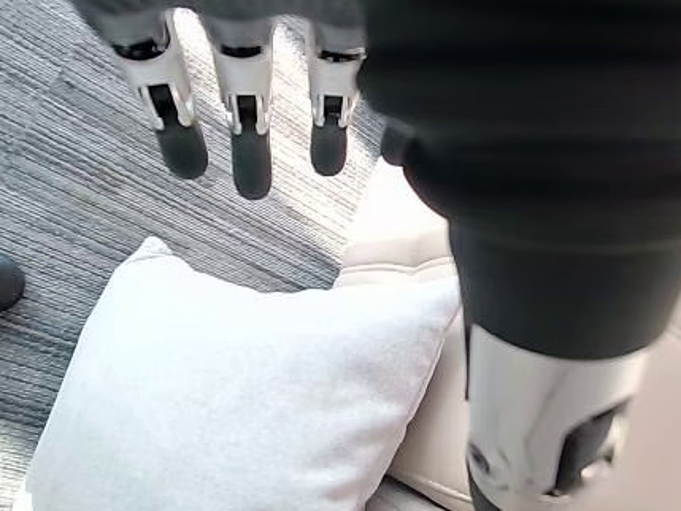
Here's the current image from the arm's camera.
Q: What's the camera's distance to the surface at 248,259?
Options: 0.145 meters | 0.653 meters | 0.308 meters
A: 0.653 meters
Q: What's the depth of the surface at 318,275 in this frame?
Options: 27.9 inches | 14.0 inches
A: 27.9 inches
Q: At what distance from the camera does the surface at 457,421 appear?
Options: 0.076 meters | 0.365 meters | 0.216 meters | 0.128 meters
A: 0.365 meters
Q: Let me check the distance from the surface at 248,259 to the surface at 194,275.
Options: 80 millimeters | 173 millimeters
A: 173 millimeters
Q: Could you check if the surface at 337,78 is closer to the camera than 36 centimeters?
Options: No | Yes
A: Yes
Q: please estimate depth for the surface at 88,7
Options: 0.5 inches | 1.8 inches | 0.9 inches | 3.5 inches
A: 3.5 inches
